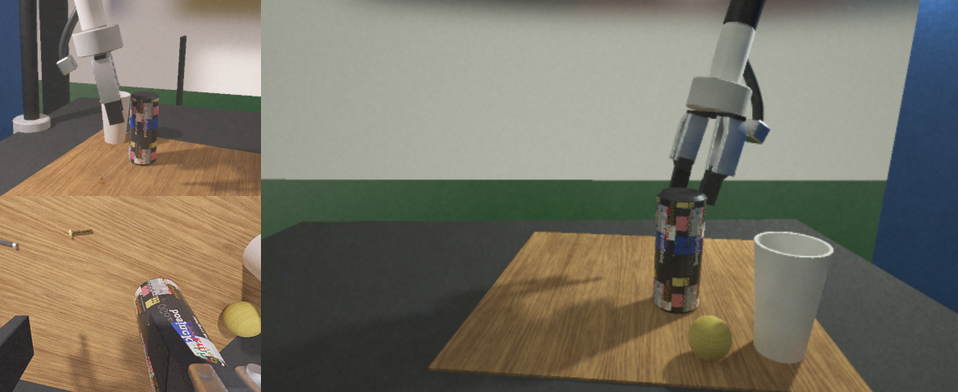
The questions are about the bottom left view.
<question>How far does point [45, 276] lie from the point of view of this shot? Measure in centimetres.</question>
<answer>Depth: 19.4 cm.</answer>
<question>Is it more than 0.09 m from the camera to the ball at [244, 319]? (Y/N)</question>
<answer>Y</answer>
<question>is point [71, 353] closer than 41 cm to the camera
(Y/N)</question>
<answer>Y</answer>
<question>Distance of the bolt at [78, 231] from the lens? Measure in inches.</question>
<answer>The camera is 6.6 in from the bolt at [78, 231].</answer>
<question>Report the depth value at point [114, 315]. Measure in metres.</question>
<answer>Somewhere near 0.234 m.</answer>
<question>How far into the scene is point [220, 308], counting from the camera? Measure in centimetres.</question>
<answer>It's roughly 24.5 cm from the lens.</answer>
